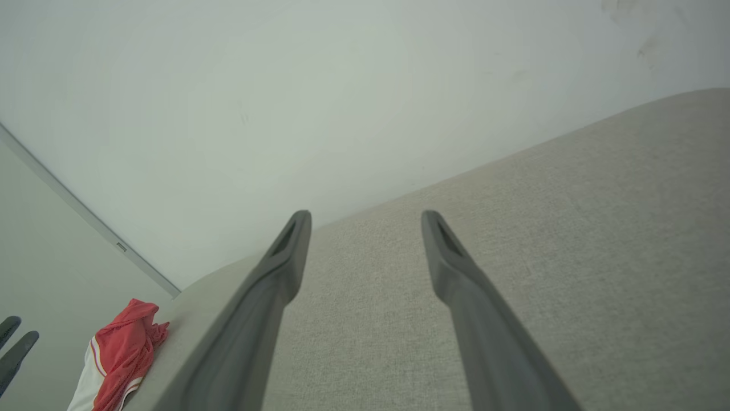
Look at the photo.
Query: How much distance separates the camera from the point at 259,21 (millimetres)?
Result: around 527 mm
Query: ok so the point at 457,186 and the point at 359,28, which one is further away from the camera in this shot
Result: the point at 359,28
Query: Find the distance between the point at 651,157 and the camera. Give it in millimetres.
Result: around 271 mm
Query: Given the point at 613,36 and the point at 536,202, return the one farther from the camera.
Result: the point at 613,36
Query: Distance between the point at 457,186 and the point at 259,21 please
Give it in millimetres.
Result: around 482 mm
Query: How far is the point at 108,28 from me, looking through this camera (millimetres)?
Result: around 580 mm
